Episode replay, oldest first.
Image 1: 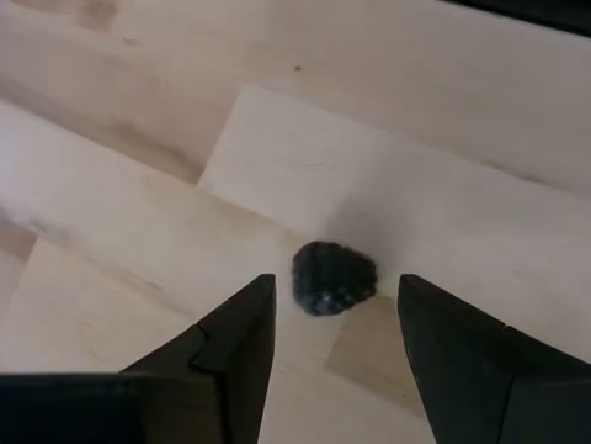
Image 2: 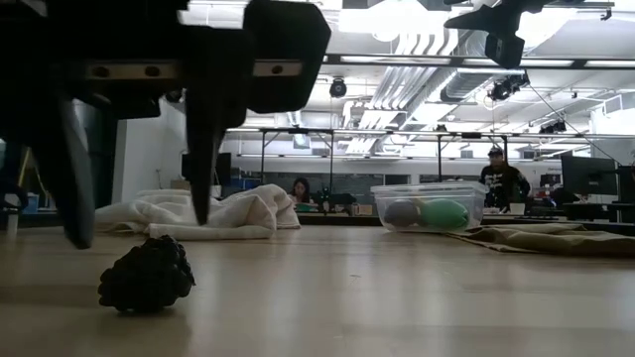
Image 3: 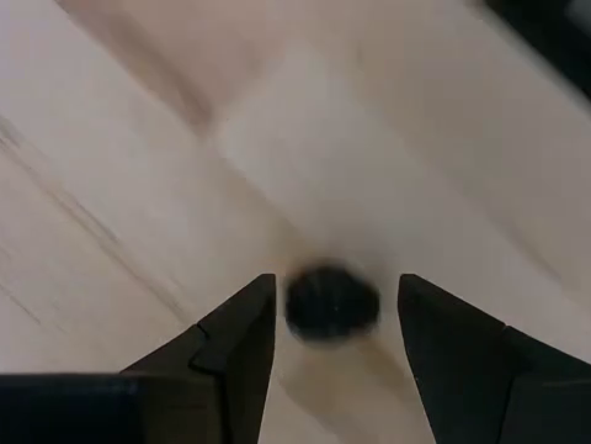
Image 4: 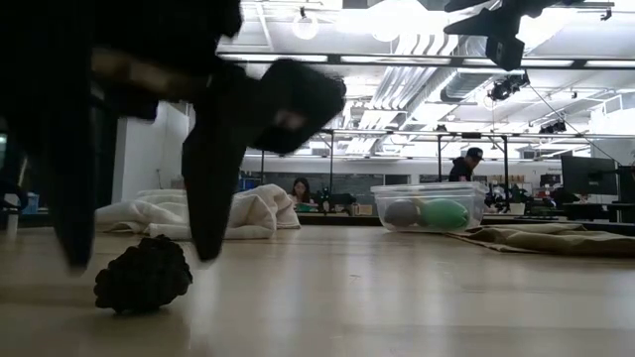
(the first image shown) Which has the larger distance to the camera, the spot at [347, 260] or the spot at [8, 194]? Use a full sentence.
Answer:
Given the spot at [347, 260] and the spot at [8, 194], the farther one from the lens is the spot at [8, 194].
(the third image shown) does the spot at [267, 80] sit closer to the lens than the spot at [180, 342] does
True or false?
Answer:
false
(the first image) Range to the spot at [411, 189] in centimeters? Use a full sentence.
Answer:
As far as I can tell, the spot at [411, 189] is 13.1 cm from the camera.
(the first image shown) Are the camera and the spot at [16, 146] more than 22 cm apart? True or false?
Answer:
false
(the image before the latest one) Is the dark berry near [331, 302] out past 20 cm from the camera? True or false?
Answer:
false
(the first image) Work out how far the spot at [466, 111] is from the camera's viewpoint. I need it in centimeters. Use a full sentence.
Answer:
In camera coordinates, the spot at [466, 111] has a depth of 13.0 cm.
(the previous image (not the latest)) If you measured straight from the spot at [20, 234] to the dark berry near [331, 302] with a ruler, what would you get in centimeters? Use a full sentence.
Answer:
As the crow flies, the spot at [20, 234] to the dark berry near [331, 302] is 9.6 cm.
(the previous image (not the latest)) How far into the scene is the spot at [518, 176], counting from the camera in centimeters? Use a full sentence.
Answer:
As far as I can tell, the spot at [518, 176] is 12.5 cm from the camera.
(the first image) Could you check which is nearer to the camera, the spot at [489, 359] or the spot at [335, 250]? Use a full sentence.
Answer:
Between the spot at [489, 359] and the spot at [335, 250], the lens is nearest to the spot at [489, 359].
